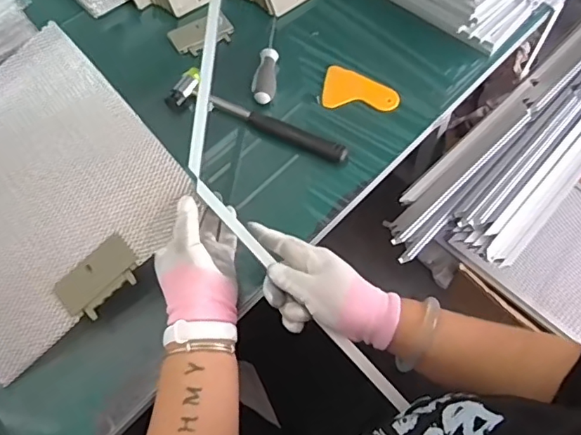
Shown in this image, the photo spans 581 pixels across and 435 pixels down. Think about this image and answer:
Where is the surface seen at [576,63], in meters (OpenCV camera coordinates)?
(0.496, -0.268, 0.868)

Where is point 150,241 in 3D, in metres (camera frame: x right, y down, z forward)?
(-0.144, 0.025, 0.548)

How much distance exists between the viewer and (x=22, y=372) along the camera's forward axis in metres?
0.546

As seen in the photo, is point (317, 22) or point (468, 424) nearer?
point (468, 424)

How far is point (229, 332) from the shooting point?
499mm

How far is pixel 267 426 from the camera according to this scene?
72.9 cm

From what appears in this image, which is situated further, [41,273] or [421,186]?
[421,186]

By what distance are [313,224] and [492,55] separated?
612 millimetres

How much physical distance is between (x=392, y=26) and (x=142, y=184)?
1.538 ft

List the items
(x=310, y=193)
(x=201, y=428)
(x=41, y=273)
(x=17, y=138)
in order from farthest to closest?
(x=310, y=193) → (x=17, y=138) → (x=41, y=273) → (x=201, y=428)

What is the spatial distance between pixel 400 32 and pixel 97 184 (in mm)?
501

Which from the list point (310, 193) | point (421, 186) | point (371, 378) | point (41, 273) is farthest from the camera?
point (310, 193)

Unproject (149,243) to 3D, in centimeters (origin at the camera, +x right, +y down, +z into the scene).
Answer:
(-14.4, 2.6, 54.7)

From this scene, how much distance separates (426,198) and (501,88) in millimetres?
656

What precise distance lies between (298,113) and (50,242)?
2.126 feet

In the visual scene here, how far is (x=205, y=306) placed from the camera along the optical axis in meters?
0.494

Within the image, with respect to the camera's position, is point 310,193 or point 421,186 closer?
point 421,186

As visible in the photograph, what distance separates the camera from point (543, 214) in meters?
0.812

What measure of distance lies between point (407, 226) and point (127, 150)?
16.10 inches

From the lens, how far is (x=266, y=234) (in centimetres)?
52.0

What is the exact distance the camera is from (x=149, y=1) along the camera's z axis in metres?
0.774

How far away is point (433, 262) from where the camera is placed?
4.278ft

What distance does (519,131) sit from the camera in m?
0.838
